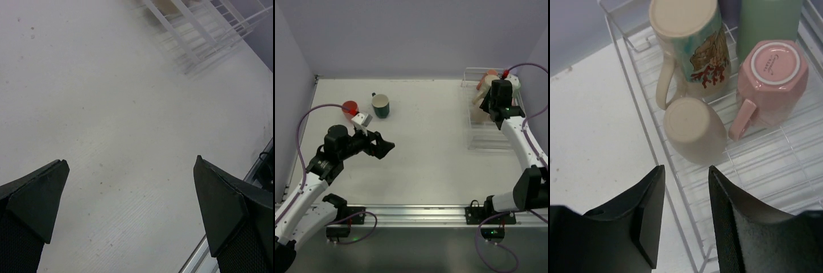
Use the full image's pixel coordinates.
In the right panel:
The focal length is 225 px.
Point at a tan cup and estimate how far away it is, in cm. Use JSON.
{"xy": [694, 128], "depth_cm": 24.0}
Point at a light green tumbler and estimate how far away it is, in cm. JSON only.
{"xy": [769, 20], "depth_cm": 24.5}
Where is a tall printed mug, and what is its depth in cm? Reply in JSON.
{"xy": [685, 34], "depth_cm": 22.4}
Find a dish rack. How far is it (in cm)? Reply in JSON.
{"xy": [820, 148], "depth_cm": 34.4}
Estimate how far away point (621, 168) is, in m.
0.412
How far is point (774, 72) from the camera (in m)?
0.225
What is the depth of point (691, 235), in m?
0.363
